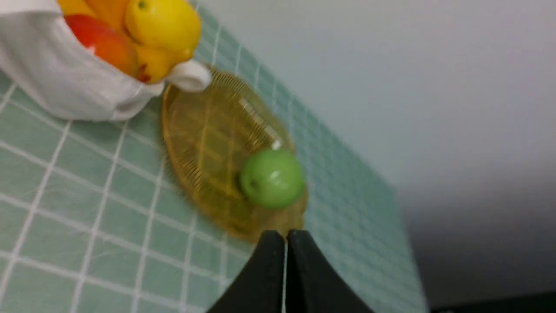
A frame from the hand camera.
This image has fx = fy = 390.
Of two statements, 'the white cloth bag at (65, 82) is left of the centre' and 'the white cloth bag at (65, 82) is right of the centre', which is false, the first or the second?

the second

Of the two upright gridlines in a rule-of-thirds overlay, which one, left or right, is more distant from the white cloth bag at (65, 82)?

right

